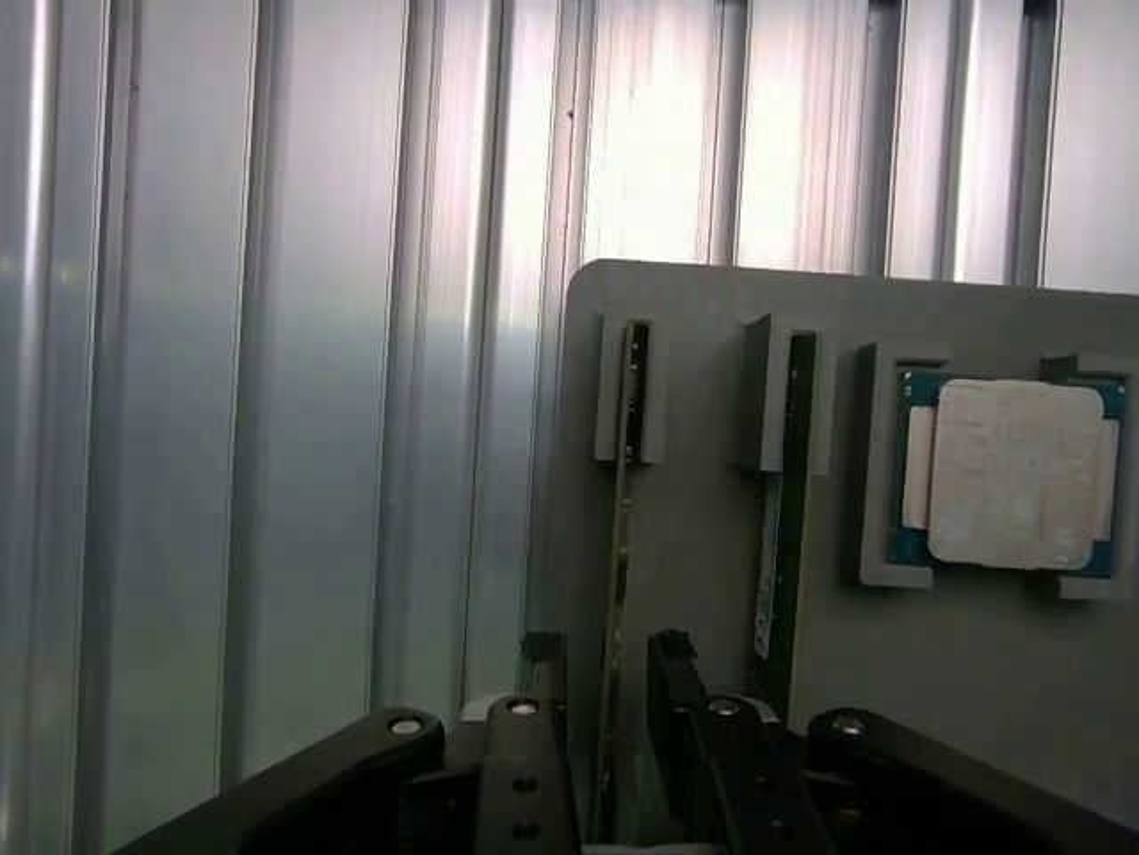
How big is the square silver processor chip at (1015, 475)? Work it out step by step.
Real size ≈ 4.2 cm
Edges: (1009, 566), (1022, 381)
Size in the image = √((1022 - 1009)² + (566 - 381)²) = 185 px
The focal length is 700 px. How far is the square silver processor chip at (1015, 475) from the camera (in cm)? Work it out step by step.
Distance = focal length · real size / size in the image = 700 · 4.2 / 185 = 15.9 cm
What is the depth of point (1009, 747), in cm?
17.2
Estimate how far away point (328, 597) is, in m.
0.180
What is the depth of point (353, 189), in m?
0.180
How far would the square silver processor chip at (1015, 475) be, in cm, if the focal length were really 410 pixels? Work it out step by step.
Distance = focal length · real size / size in the image = 410 · 4.2 / 185 = 9.3 cm
